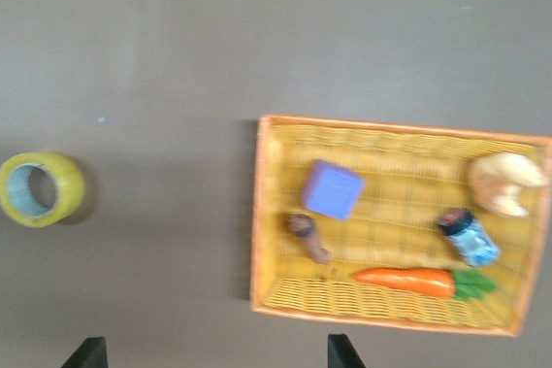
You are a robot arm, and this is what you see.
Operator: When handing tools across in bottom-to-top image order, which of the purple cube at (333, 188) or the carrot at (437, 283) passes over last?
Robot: the purple cube
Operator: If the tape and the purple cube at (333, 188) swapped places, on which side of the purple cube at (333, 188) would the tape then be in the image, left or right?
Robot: right
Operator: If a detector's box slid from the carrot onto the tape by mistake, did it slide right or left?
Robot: left
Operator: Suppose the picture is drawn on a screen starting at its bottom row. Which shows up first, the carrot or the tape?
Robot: the carrot
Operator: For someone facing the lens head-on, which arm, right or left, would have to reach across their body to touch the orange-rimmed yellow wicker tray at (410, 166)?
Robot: right
